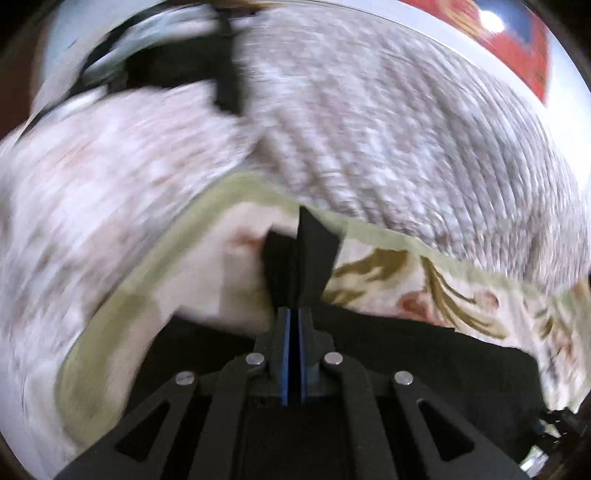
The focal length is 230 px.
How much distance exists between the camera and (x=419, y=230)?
1.262 ft

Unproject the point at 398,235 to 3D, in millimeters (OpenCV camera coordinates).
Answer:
(182, -29, 359)

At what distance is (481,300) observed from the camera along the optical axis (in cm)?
28.9

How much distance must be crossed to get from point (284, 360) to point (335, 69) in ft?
1.355

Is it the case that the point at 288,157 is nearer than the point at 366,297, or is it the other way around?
the point at 366,297

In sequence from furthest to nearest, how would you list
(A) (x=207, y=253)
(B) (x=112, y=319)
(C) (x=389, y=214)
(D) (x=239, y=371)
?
(C) (x=389, y=214)
(A) (x=207, y=253)
(B) (x=112, y=319)
(D) (x=239, y=371)

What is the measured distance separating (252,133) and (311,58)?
173mm

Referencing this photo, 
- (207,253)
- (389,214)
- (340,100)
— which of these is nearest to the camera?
(207,253)

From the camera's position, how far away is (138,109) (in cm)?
15.9

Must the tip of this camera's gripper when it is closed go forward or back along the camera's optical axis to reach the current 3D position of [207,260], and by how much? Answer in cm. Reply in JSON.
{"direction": "forward", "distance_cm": 8.1}

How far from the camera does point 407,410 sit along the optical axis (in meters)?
0.045

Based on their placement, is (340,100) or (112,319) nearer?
(112,319)

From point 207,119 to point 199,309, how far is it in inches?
10.01

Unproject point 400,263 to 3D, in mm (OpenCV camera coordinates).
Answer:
(156, 16, 299)

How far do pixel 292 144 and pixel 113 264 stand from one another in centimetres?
31.4

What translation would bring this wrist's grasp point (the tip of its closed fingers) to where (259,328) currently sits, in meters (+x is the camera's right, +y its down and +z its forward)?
(-0.027, 0.029, 0.050)

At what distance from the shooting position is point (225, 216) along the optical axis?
26.9 centimetres

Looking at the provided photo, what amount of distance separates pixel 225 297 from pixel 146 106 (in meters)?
0.221

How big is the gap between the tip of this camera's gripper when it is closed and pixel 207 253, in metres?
0.126

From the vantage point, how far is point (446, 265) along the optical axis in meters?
0.342

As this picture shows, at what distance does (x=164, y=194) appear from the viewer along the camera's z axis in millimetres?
212

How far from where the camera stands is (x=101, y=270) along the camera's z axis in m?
0.144

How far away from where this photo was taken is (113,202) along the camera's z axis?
147 millimetres

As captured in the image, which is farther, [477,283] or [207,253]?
[477,283]

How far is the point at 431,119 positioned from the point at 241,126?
1.114 ft

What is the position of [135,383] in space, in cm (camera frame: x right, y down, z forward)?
(-10.9, 9.1, 10.9)

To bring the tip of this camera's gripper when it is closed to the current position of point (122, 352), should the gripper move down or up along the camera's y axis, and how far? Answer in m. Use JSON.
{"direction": "down", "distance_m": 0.039}
